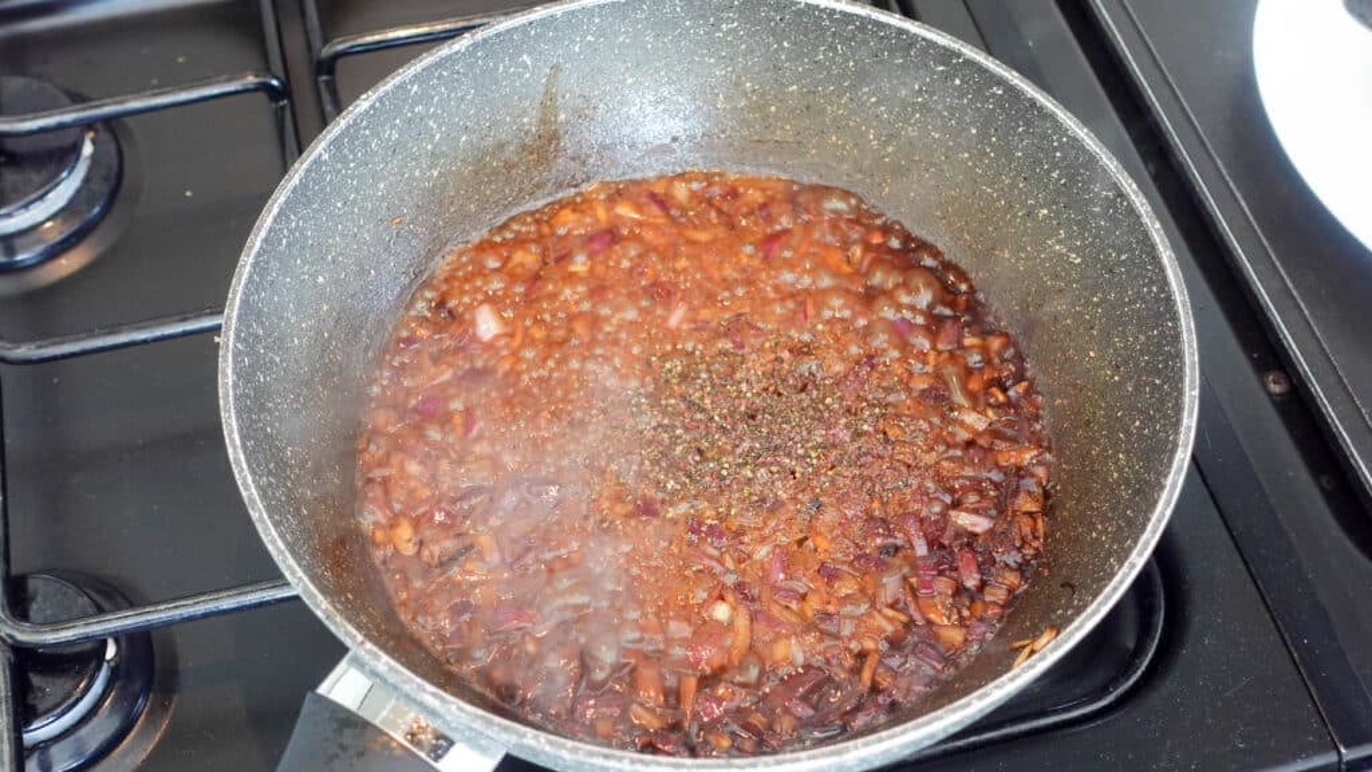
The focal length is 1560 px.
| lens-to-point at 86,32 distance | 20.9 inches |
| the sauce in pan seen at 705,464 depth value | 17.8 inches |
| the sauce in pan seen at 705,464 → the point at 28,662 length | 7.5 inches |
